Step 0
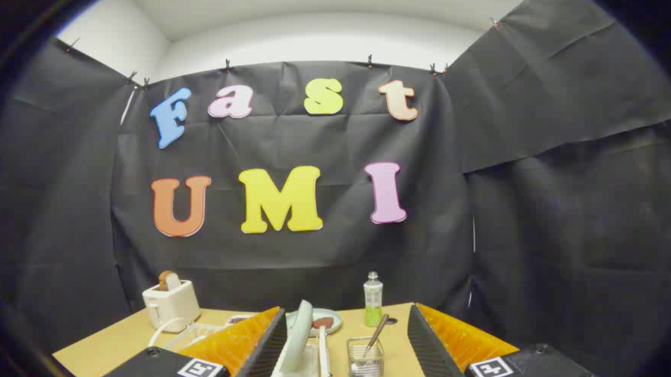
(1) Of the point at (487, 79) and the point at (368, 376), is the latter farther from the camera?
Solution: Nope
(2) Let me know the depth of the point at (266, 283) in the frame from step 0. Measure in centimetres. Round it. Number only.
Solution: 93
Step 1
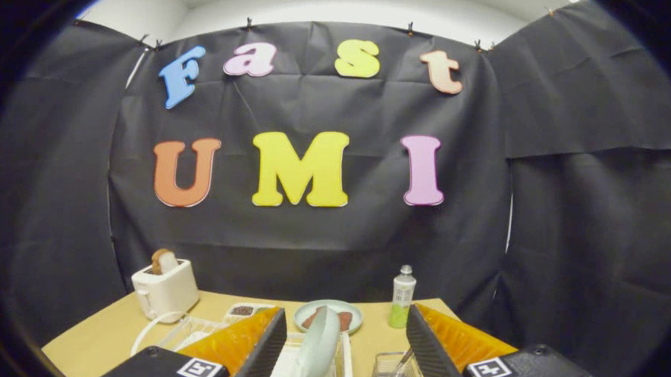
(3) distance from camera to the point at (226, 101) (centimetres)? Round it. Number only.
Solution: 84
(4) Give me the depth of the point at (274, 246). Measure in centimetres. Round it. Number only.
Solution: 84
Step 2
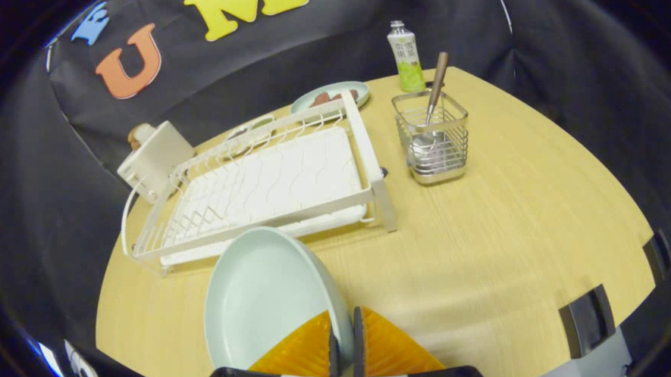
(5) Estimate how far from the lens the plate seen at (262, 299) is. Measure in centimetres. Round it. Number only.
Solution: 19
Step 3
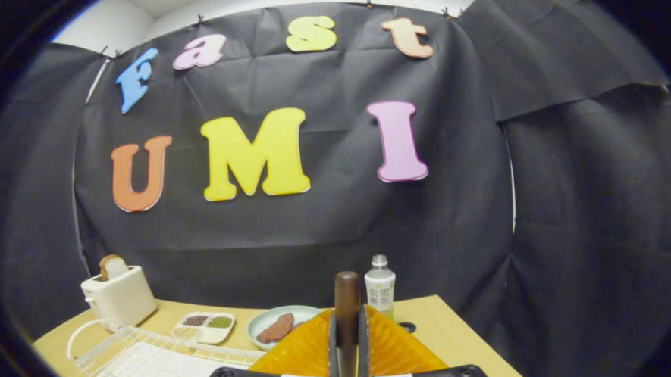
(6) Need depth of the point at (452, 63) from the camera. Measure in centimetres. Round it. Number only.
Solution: 76
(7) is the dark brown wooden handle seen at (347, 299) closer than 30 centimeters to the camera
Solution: Yep
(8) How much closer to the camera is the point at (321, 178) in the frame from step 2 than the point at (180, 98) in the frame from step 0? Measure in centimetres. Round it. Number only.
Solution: 65
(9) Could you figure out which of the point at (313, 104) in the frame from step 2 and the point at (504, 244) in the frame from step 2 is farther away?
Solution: point at (313, 104) in the frame from step 2
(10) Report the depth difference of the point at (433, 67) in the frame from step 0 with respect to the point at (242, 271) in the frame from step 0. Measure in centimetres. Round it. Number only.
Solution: 28
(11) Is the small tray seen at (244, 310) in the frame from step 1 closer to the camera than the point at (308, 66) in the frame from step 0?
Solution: Yep
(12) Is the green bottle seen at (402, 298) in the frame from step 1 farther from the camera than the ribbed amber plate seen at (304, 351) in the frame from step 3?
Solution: Yep
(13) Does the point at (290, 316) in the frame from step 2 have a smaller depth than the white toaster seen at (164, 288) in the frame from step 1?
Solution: Yep
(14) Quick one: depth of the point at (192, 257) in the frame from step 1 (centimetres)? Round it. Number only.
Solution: 81
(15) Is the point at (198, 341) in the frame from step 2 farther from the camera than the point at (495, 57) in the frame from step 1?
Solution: Nope
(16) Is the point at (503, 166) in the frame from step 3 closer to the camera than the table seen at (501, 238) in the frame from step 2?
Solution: Nope
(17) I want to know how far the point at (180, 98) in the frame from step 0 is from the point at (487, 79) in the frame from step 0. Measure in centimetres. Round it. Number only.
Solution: 149
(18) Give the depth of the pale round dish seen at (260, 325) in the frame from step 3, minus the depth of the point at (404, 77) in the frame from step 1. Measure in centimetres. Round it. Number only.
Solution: -42
